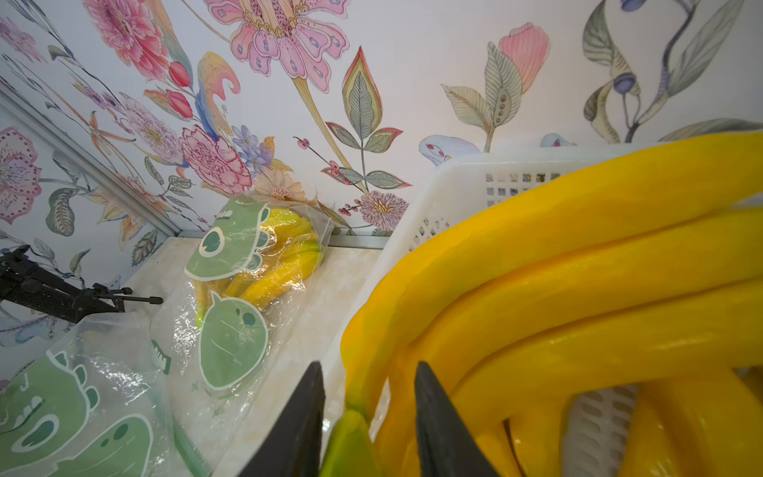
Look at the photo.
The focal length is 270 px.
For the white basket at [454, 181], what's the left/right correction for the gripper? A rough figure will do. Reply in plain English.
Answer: About 8 cm to the right, I think.
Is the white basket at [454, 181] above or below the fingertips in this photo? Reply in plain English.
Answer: In the photo, the white basket at [454, 181] is above the fingertips.
